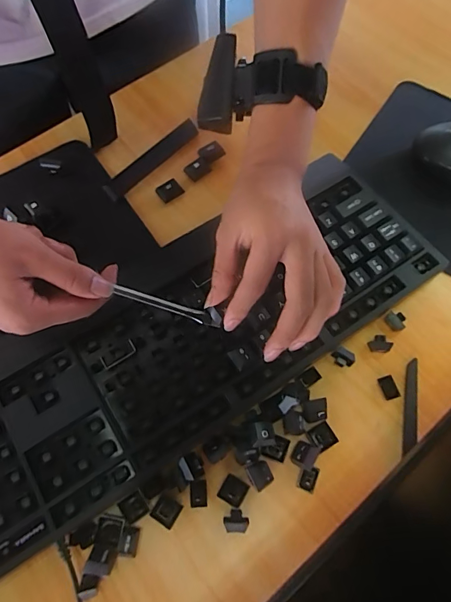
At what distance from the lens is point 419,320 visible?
343 mm

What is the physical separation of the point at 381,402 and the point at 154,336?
18.6 centimetres

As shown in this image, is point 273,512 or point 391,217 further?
point 391,217

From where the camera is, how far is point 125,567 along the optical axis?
273mm

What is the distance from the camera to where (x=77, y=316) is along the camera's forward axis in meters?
0.291

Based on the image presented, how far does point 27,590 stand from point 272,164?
344 mm

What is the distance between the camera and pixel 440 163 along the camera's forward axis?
1.283 ft

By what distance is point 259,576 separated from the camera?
0.272 metres

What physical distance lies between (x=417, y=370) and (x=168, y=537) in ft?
0.741

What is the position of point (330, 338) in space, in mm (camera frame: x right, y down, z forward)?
(82, 29, 314)

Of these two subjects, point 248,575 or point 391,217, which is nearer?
point 248,575

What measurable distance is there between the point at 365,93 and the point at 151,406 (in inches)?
15.46

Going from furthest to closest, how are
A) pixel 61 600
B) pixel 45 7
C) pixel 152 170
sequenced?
pixel 152 170
pixel 45 7
pixel 61 600

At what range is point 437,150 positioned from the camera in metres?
0.391

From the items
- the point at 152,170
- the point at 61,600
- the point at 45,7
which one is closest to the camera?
the point at 61,600

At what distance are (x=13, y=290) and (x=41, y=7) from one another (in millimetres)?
227

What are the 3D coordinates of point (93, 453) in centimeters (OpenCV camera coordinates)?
(-9.4, 10.8, 28.7)

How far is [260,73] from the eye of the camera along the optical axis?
0.302 meters

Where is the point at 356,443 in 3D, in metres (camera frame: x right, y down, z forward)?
(0.099, 0.108, 0.305)

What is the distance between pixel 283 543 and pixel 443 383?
174 millimetres

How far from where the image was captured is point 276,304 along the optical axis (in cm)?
31.7

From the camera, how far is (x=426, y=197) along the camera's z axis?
0.390m

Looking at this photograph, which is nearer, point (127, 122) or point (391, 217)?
point (391, 217)
